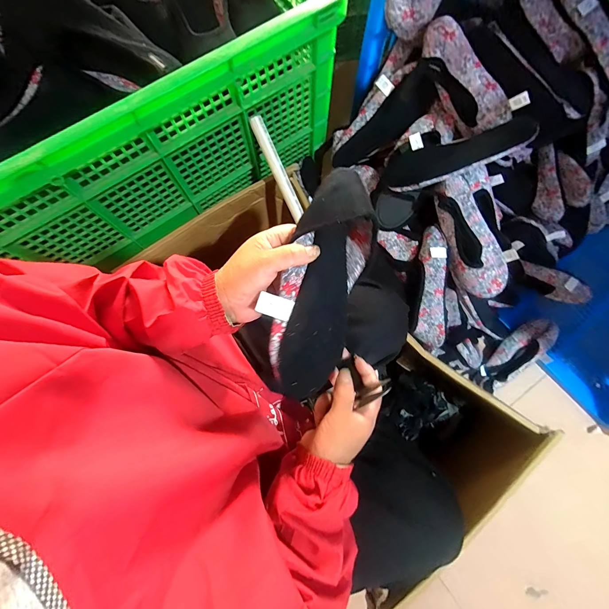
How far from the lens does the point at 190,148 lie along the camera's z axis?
20.78 inches

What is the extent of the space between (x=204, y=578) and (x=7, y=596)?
0.132 metres

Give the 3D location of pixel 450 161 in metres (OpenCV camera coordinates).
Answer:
(0.273, -0.268, 0.567)

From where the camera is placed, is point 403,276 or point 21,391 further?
point 403,276

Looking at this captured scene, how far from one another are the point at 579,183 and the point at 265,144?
0.770 metres

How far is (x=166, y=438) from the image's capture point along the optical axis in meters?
0.269

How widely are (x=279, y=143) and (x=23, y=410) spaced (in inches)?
25.13

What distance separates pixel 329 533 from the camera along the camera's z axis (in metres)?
0.320

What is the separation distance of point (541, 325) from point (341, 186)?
0.776 meters

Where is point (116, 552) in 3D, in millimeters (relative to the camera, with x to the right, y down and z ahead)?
(-124, 164, 200)

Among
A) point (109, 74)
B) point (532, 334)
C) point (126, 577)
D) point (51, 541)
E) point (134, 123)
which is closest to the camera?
point (51, 541)

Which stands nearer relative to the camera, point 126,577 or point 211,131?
point 126,577

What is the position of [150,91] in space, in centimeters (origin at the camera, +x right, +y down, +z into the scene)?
(-20.6, -28.4, 40.4)

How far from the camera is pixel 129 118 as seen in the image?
0.416 meters

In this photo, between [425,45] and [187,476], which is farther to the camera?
[425,45]

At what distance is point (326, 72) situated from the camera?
0.565 meters

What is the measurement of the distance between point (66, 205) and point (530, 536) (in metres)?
1.852

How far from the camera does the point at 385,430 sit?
22.16 inches

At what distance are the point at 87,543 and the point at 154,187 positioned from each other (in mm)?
531

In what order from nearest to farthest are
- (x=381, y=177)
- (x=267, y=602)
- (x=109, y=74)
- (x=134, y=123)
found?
(x=267, y=602)
(x=134, y=123)
(x=109, y=74)
(x=381, y=177)

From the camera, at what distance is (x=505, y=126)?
1.843ft

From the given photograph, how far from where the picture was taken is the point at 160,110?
43.4 cm

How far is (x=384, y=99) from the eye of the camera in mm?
632
